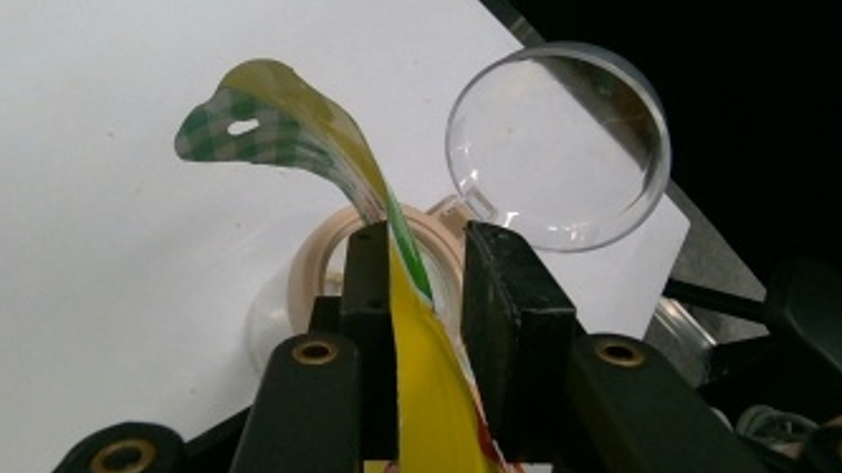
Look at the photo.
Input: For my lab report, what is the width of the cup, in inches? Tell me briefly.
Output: A grasp on the cup requires a jaw opening of about 3 in.
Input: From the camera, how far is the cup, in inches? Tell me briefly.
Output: The distance from the camera to the cup is 8 in.
